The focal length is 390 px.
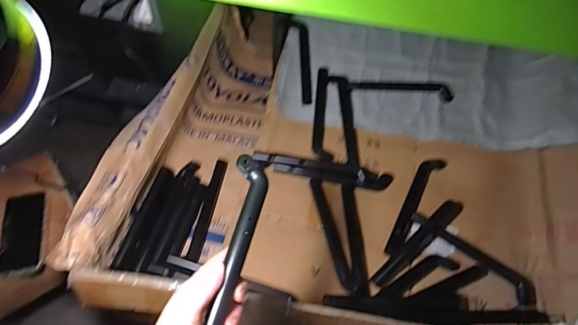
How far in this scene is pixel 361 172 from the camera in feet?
2.595

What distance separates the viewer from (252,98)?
97.5 cm

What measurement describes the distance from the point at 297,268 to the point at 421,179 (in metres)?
0.322

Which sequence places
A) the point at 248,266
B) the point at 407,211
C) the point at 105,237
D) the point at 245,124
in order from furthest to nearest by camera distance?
the point at 245,124 → the point at 407,211 → the point at 248,266 → the point at 105,237

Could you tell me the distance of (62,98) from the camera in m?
0.976

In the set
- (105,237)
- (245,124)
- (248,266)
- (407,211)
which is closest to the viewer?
(105,237)

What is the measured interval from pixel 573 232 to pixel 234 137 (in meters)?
0.696

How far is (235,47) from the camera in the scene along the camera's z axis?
1020 mm

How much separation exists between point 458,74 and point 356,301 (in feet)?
1.904

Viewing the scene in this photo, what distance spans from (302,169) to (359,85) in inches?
10.32

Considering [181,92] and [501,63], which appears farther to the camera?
[501,63]

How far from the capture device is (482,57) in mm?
924

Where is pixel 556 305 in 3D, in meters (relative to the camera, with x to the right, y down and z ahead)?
(0.474, 0.252, 0.690)

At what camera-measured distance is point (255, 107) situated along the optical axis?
0.968 m

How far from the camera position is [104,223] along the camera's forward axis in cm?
63.2

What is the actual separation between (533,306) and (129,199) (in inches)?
29.21

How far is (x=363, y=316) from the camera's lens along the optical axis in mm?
567

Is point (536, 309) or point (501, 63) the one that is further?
point (501, 63)

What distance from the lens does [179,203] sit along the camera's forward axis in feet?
2.506

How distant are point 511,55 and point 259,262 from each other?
2.452ft

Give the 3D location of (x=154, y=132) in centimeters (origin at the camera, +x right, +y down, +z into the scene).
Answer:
(-25.2, -5.6, 72.8)

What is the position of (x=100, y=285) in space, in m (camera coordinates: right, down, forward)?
(-0.264, 0.173, 0.547)

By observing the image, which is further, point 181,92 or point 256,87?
point 256,87
